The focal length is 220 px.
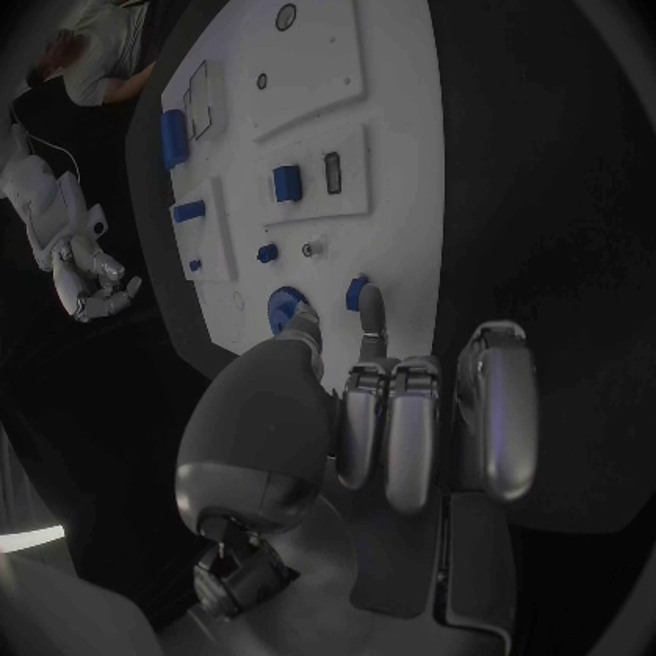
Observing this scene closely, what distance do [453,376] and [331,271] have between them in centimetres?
13.0

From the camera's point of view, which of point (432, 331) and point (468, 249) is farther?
point (432, 331)

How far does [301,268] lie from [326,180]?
76 millimetres

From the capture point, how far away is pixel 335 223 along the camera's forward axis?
0.167 metres

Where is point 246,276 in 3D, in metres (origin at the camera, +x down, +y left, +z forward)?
(-0.053, 0.103, 0.257)

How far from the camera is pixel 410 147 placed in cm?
11.5

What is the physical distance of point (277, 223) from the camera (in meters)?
0.199

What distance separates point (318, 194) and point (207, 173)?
0.180 meters

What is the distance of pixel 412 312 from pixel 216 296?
0.967ft

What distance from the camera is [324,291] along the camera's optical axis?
0.201 metres

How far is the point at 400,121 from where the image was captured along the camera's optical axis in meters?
0.111

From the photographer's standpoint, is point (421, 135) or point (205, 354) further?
point (205, 354)

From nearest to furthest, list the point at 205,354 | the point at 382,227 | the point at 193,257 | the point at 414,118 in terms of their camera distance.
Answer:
the point at 414,118 → the point at 382,227 → the point at 193,257 → the point at 205,354

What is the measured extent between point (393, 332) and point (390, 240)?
6.2 centimetres

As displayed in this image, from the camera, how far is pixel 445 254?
0.134 metres

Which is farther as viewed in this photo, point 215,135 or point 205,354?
point 205,354

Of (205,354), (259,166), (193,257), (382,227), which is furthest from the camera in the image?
(205,354)

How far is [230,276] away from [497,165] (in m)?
0.284

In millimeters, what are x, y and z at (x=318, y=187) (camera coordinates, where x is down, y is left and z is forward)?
(-88, 7, 153)

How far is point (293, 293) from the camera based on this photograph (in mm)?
213

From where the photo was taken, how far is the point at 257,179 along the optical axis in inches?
7.07

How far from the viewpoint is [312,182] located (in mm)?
154

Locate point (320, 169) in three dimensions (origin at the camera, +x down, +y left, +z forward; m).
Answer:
(-0.096, 0.006, 0.147)
